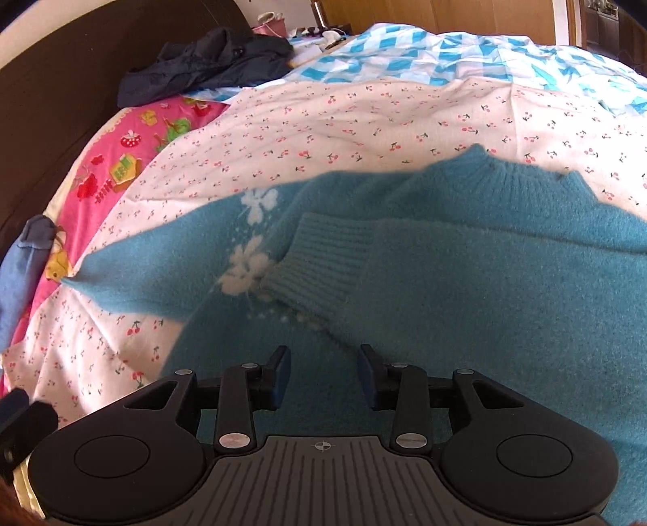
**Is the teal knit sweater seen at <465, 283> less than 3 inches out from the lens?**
no

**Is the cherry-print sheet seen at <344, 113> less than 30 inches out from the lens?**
yes

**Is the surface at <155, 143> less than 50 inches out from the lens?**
yes

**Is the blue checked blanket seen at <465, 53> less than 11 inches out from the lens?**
no

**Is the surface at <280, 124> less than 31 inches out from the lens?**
yes

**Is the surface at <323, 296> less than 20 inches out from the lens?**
yes

